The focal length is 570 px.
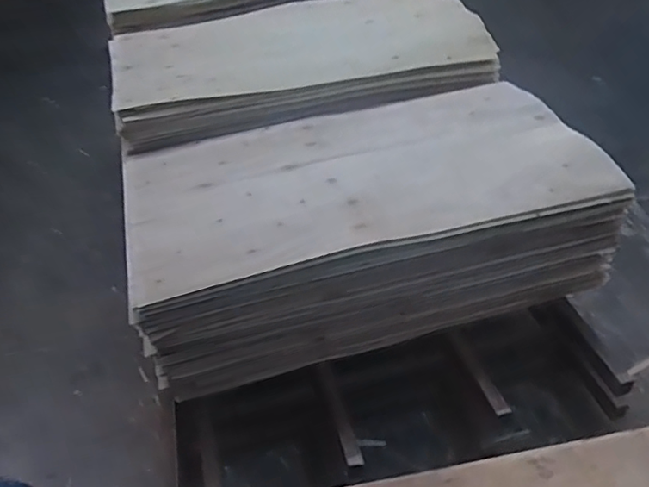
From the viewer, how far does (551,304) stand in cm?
162.3

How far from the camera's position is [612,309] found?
77.09 inches

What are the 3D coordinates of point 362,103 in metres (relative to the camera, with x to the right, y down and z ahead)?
(0.125, -0.455, 1.858)

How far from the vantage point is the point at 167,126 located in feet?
5.614

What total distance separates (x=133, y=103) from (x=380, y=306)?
0.955 metres

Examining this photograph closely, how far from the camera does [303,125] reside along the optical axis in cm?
179.6

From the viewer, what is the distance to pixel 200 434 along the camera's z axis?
59.27 inches

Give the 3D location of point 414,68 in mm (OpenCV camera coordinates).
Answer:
(300, -584, 1904)

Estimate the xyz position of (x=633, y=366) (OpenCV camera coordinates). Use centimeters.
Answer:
(96.1, 38.2, 180.0)

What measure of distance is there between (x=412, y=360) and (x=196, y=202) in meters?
0.717

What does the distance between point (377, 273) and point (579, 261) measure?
23.29 inches

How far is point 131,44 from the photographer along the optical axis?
6.561ft

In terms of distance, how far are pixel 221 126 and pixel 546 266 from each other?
3.364 ft

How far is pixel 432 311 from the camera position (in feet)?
4.998

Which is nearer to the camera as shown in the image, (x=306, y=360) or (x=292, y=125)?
(x=306, y=360)

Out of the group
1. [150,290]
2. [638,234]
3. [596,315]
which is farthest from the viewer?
[638,234]

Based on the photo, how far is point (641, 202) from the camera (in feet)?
7.877

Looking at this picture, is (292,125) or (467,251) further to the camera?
(292,125)

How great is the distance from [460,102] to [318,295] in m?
0.846

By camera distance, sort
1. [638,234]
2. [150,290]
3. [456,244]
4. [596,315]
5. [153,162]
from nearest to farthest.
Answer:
[150,290]
[456,244]
[153,162]
[596,315]
[638,234]

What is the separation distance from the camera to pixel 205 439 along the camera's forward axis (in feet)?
4.938

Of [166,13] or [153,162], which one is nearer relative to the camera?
[153,162]

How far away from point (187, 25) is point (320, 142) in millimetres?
811
